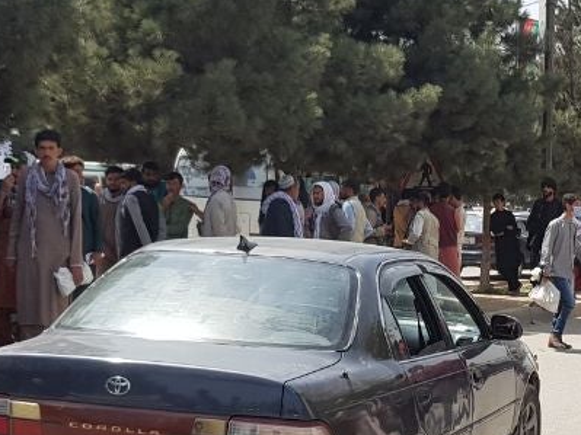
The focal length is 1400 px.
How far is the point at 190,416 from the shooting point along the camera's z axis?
17.7 feet

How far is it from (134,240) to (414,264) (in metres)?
7.21

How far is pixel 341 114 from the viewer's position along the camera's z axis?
20701mm

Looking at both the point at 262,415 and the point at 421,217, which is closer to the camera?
the point at 262,415

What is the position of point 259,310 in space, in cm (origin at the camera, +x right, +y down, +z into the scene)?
(-13, 41, 619)

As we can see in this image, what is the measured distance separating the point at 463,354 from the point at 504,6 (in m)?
17.9

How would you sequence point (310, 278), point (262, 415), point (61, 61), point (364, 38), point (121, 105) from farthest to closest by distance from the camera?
point (364, 38) → point (121, 105) → point (61, 61) → point (310, 278) → point (262, 415)

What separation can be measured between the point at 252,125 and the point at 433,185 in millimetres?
6641

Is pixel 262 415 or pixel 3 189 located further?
pixel 3 189

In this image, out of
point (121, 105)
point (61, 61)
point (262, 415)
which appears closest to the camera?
point (262, 415)

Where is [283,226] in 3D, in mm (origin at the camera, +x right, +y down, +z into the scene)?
(-72, 101, 15850)

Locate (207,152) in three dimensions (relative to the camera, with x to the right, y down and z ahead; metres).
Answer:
(-1.03, -0.82, 17.93)

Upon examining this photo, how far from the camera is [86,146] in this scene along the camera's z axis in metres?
18.1

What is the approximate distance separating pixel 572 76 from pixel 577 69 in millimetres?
221

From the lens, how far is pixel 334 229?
18.7 metres

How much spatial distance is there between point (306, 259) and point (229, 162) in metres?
11.6

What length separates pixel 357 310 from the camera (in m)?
6.17

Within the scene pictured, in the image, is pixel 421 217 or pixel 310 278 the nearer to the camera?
pixel 310 278

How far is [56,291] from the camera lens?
11.1m

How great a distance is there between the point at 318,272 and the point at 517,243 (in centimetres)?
1872

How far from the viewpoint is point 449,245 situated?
21.0 metres

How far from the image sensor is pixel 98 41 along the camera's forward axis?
17.7 m

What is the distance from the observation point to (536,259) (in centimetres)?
2566
